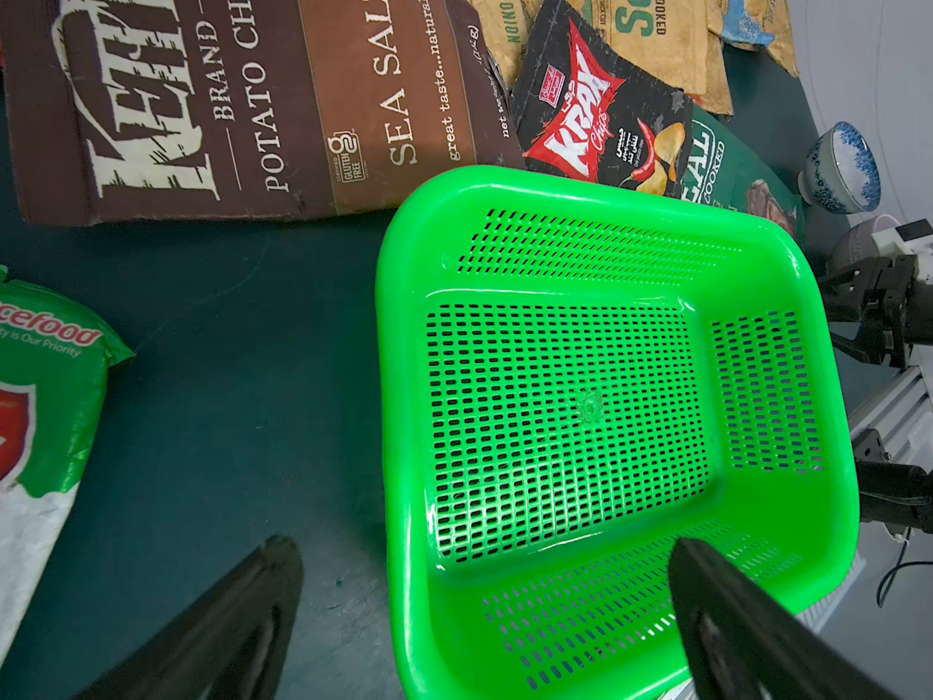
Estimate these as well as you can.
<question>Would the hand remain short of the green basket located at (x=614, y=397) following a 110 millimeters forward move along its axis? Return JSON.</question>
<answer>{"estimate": true}</answer>
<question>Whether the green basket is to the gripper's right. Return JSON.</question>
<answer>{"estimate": true}</answer>
